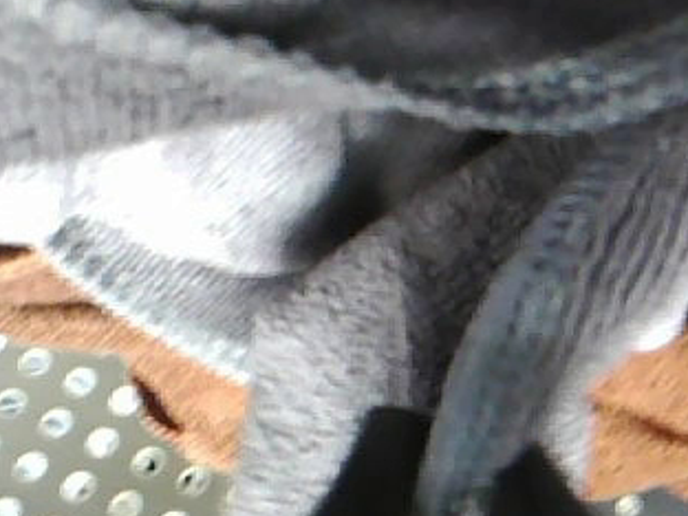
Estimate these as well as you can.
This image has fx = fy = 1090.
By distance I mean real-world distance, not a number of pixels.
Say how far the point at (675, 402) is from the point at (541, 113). 4.7 in
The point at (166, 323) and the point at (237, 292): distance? 0.6 in
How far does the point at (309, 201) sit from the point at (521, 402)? 2.5 in
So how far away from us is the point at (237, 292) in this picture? 7.4 in
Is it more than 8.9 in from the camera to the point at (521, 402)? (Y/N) N
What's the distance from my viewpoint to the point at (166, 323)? 7.7 in
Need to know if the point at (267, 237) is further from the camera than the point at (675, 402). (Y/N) N
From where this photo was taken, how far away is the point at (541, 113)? 4.0 in
